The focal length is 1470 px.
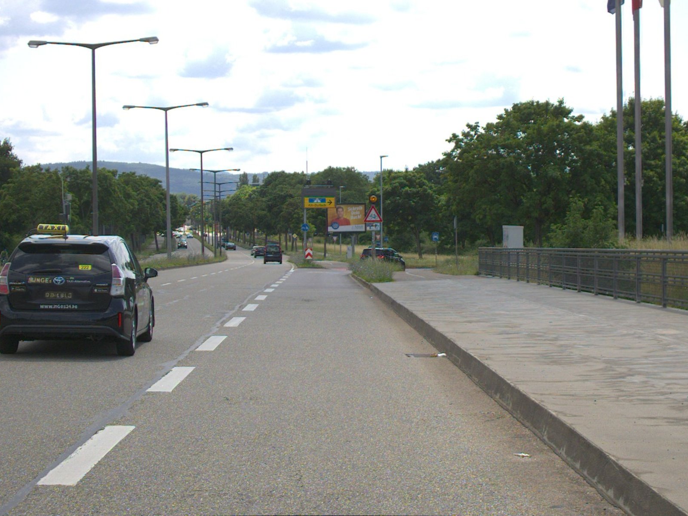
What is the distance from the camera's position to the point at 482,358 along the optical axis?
652 inches

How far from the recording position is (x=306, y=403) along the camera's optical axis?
1332 cm

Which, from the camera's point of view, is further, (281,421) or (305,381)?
(305,381)

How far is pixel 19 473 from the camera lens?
909cm

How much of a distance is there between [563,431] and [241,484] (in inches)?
120

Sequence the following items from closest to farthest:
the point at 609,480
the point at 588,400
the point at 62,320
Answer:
1. the point at 609,480
2. the point at 588,400
3. the point at 62,320

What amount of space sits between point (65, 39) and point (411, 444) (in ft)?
182

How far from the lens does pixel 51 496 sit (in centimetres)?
834

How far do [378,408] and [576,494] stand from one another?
4.32m

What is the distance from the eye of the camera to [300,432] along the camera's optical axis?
11340 mm

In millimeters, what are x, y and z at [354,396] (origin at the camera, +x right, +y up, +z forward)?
(97, -1311, 14040)

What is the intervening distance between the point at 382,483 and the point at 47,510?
2150 millimetres

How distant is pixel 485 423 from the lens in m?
11.9

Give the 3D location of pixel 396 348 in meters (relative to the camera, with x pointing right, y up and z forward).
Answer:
(0.72, -1.23, 19.97)

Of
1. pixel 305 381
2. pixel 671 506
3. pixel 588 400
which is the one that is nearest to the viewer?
pixel 671 506

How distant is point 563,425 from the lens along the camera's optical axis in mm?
11062

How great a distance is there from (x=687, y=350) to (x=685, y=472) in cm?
820

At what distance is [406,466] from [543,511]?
1711 mm

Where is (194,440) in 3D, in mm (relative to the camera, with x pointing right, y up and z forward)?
(-1087, -1323, 10719)

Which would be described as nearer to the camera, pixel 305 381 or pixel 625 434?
pixel 625 434

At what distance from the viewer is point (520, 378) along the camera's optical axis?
13.8 meters

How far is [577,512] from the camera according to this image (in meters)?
8.20

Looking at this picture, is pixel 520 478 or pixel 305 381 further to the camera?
pixel 305 381
